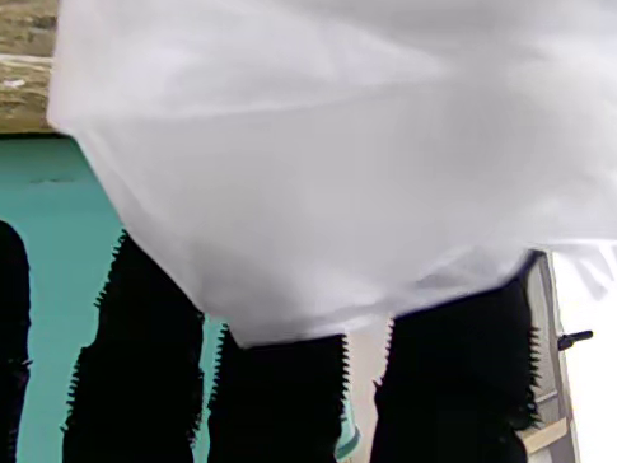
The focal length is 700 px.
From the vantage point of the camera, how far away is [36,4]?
0.123 metres

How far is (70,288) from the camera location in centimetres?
24.1

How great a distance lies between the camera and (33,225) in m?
0.235

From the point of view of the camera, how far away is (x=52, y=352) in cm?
23.4
